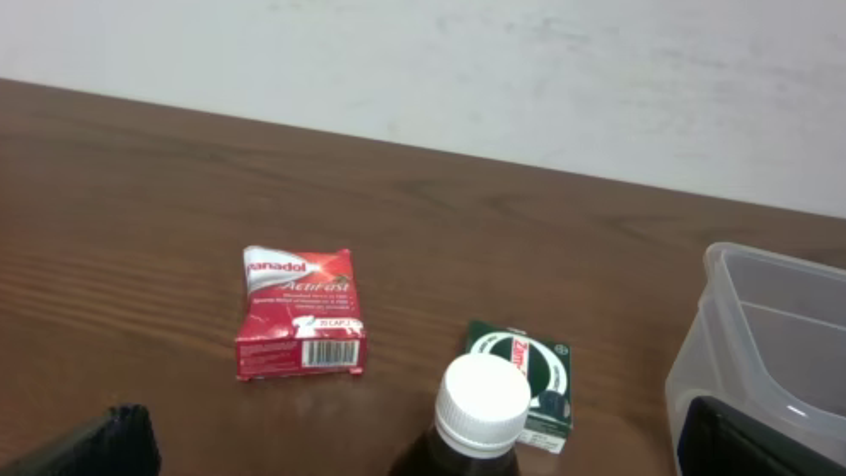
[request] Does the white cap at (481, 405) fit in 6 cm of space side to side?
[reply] Yep
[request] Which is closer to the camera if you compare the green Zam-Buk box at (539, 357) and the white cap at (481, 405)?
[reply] The white cap
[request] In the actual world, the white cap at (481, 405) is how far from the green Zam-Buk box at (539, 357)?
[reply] 15.3 cm
